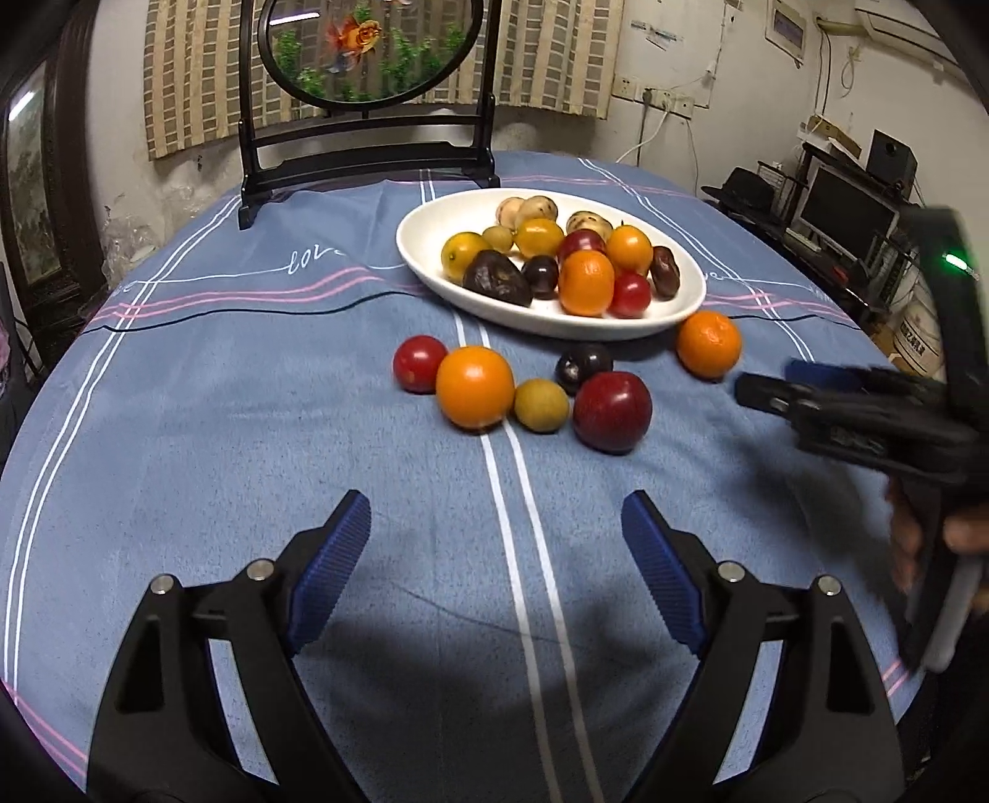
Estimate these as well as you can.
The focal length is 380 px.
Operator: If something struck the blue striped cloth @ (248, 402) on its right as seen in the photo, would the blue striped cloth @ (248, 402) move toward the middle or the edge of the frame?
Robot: the edge
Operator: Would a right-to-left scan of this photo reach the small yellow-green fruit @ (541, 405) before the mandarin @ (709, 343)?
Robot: no
